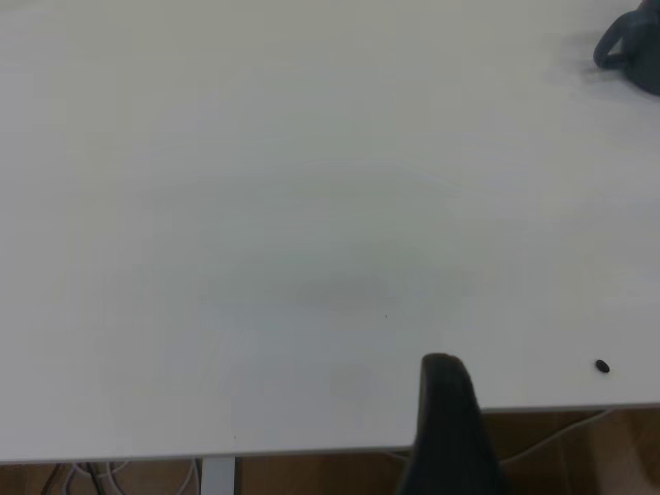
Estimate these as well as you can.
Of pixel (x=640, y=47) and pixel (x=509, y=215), pixel (x=640, y=47) is higher.
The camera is 18.5 in above the table.
